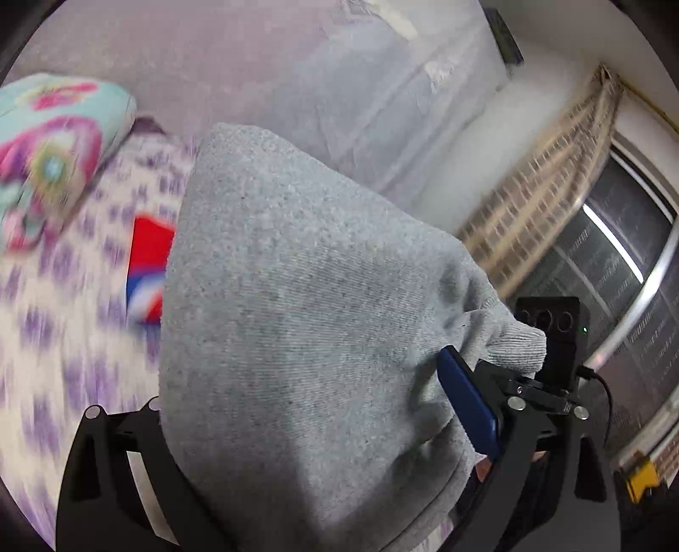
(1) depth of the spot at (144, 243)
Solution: About 0.291 m
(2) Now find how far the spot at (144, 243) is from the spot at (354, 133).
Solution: About 0.620 m
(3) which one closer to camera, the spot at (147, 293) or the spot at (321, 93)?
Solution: The spot at (147, 293)
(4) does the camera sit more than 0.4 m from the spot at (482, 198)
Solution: Yep
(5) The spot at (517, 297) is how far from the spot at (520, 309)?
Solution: About 0.962 m
